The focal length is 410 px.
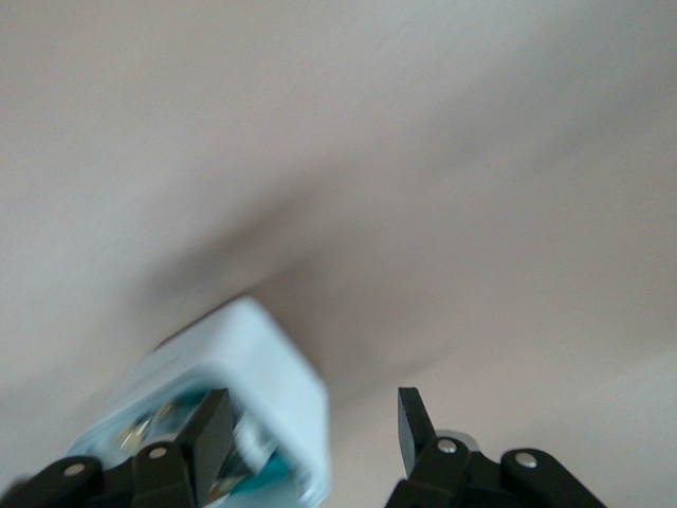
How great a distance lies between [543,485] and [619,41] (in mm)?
342

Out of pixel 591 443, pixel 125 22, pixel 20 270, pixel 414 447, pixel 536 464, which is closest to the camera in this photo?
pixel 536 464

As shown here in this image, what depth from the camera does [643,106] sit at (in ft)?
1.055

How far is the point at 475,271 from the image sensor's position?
1.222 feet

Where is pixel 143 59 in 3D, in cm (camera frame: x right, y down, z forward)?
(-15.0, -14.9, 30.8)

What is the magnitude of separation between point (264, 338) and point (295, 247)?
86mm

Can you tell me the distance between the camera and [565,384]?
0.418 m

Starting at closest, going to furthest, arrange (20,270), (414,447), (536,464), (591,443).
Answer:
(536,464), (414,447), (20,270), (591,443)

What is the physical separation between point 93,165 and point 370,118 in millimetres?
231

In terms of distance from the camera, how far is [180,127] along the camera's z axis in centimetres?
32.6

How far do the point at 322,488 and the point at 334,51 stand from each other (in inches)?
13.20

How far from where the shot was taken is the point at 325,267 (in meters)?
0.371

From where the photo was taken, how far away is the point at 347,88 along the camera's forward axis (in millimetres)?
317

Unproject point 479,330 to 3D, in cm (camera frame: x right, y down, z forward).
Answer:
(13.4, 7.3, 39.5)

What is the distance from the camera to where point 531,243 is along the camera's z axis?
14.30 inches

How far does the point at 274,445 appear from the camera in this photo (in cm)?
31.7

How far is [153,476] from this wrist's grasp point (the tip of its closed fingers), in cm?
7.3

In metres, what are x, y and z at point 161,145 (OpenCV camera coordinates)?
(-0.146, -0.089, 0.330)

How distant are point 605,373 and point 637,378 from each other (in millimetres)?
34

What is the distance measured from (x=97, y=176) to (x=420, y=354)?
1.089 feet

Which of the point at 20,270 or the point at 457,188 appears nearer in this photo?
the point at 457,188

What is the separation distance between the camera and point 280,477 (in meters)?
0.328

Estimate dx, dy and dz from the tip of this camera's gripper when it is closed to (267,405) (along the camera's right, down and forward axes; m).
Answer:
(-0.044, 0.052, 0.141)

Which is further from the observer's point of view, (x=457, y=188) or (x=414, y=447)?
(x=457, y=188)

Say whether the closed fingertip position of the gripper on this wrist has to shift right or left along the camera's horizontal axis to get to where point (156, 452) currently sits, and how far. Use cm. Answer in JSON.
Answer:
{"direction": "left", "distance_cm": 3.9}

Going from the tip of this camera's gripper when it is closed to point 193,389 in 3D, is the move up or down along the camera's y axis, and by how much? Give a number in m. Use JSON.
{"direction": "down", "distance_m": 0.032}

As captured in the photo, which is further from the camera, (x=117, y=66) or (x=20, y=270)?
(x=20, y=270)
